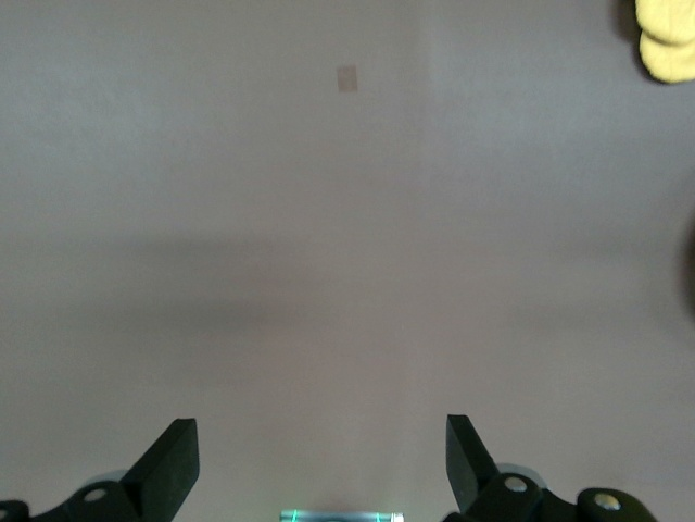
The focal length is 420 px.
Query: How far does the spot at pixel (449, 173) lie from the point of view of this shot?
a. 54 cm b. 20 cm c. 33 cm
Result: a. 54 cm
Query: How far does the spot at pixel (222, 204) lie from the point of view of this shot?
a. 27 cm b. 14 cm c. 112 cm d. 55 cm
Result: d. 55 cm
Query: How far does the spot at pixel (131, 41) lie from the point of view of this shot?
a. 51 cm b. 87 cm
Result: a. 51 cm
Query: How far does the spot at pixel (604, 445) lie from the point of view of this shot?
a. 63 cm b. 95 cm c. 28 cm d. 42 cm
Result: a. 63 cm
